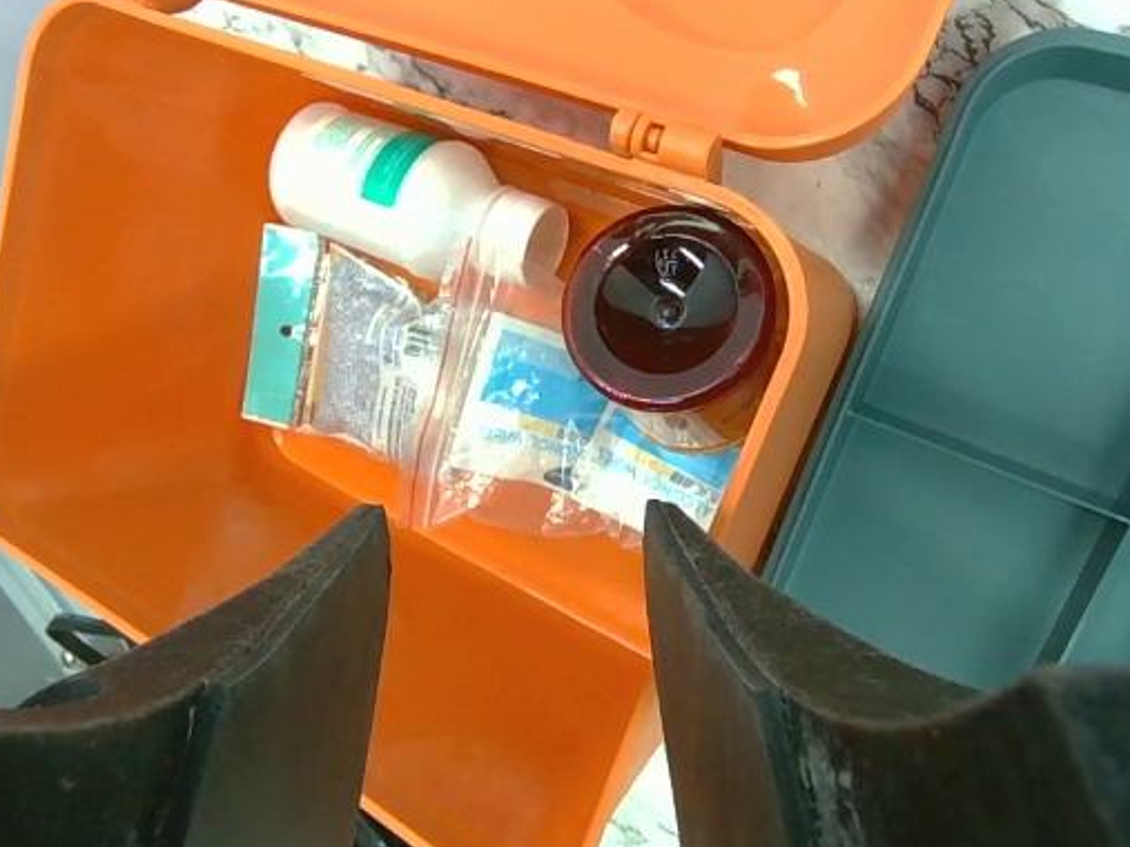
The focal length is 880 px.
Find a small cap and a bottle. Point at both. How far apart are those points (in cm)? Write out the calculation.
Small cap: pixel (522, 228), depth ≈ 26.9 cm
Bottle: pixel (402, 195), depth ≈ 27.6 cm
Gap in the image plane ≈ 4.0 cm
Depth gap = 27.6 − 26.9 = 0.7 cm
Total distance = √(gap in the image plane² + depth gap²) = √(4.0² + 0.7²) = 4.1 cm
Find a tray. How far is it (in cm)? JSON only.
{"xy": [1030, 478], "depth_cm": 24.7}
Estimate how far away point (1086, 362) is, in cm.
23.8
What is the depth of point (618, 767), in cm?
18.5
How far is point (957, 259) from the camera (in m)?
0.25
